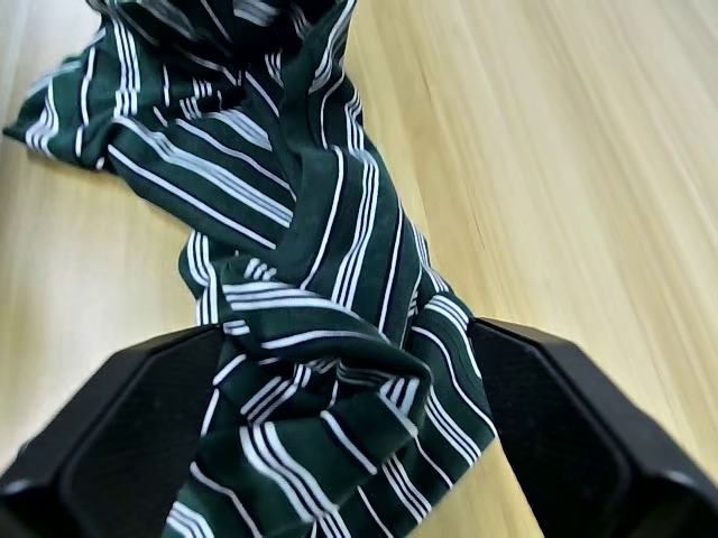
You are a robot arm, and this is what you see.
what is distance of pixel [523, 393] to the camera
I'd say 7.2 centimeters.
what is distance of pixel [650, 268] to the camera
I'd say 24.3 centimeters.
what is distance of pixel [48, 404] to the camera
I'd say 13.9 centimeters.
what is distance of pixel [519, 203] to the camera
I'd say 24.1 centimeters.
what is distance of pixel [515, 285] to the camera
I'd say 21.8 centimeters.
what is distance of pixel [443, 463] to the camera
I'd say 14.7 centimeters.
